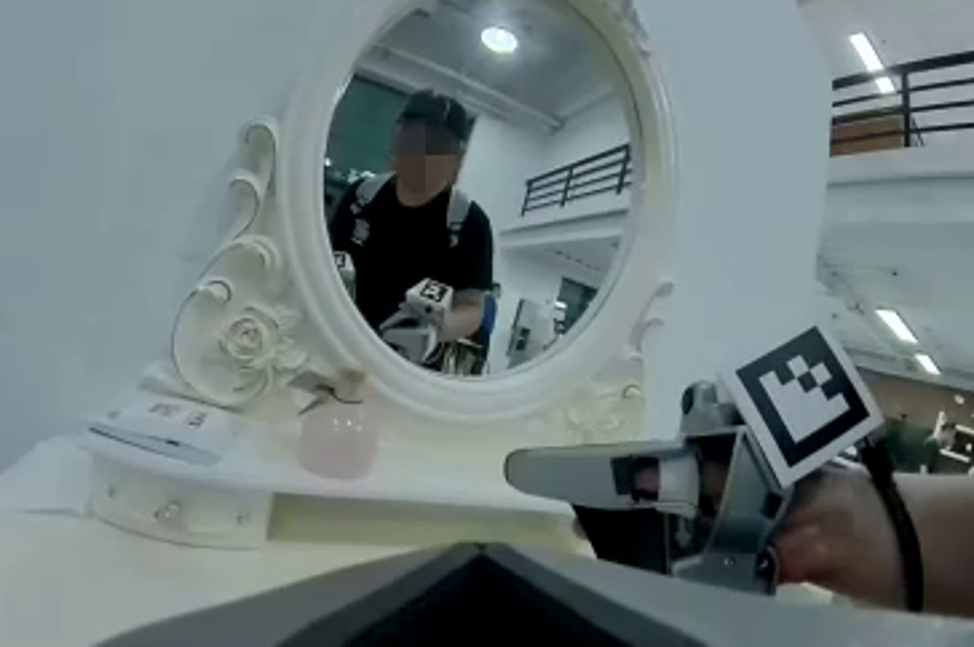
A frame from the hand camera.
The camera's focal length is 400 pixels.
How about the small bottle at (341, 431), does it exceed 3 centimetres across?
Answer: yes
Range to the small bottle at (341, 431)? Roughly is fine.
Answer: The depth is 37 centimetres.
